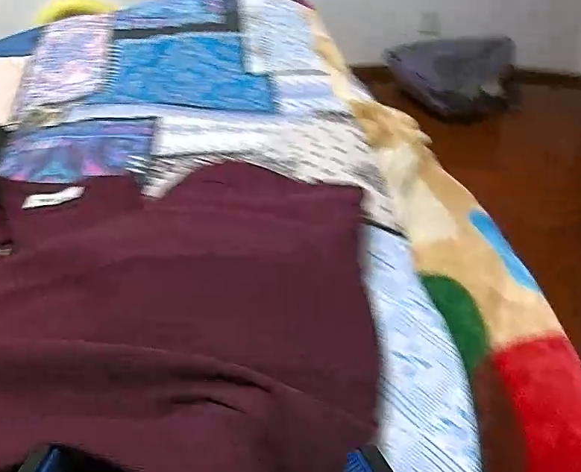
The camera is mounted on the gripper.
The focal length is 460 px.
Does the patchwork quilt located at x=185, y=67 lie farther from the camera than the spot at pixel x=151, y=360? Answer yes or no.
Yes
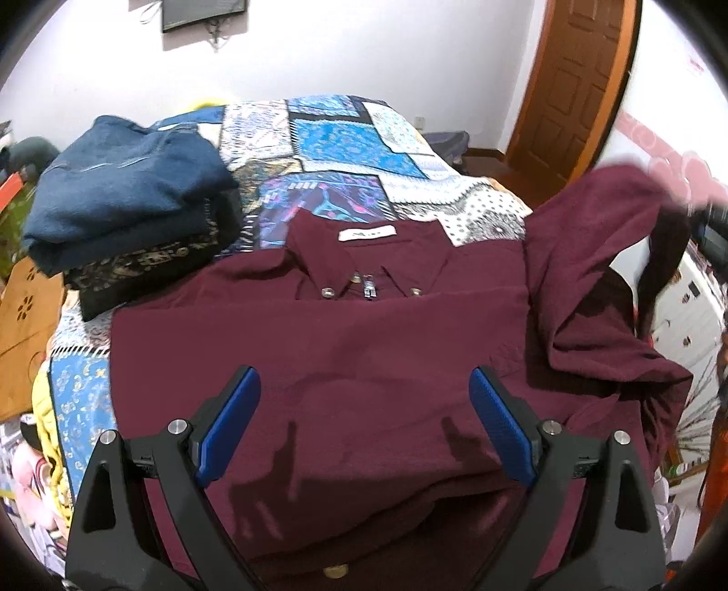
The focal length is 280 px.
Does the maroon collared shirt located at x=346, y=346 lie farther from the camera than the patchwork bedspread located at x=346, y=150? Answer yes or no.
No
